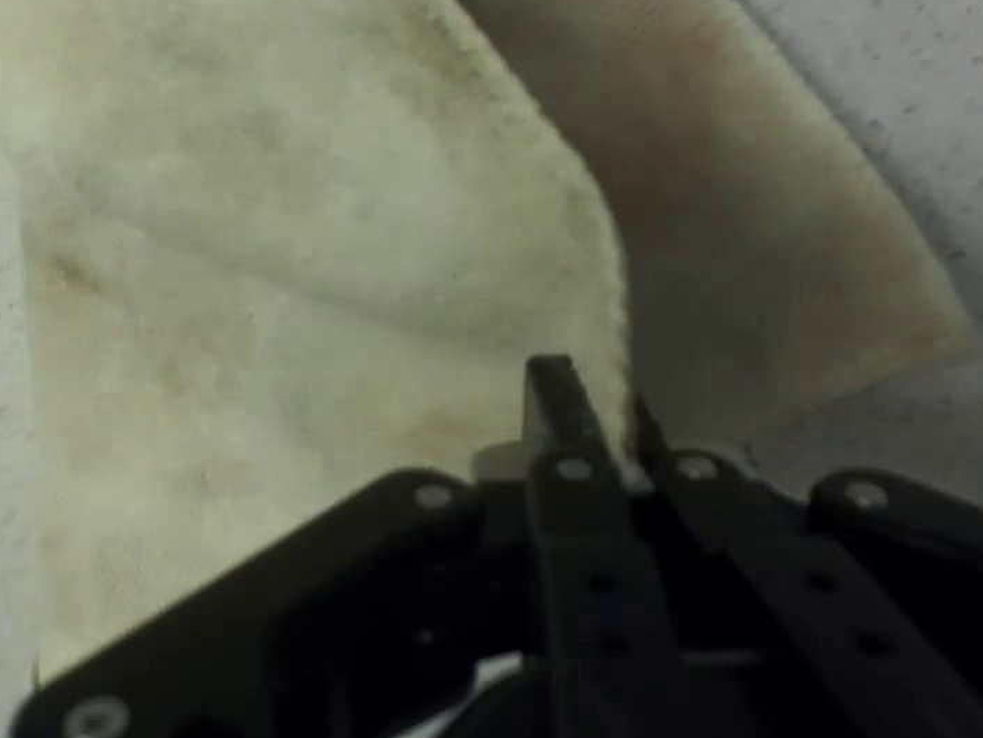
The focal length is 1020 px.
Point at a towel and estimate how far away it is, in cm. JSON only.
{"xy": [418, 138], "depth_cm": 20.8}
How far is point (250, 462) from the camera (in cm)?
25.3
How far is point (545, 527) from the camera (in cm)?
11.2
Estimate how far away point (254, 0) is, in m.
0.212
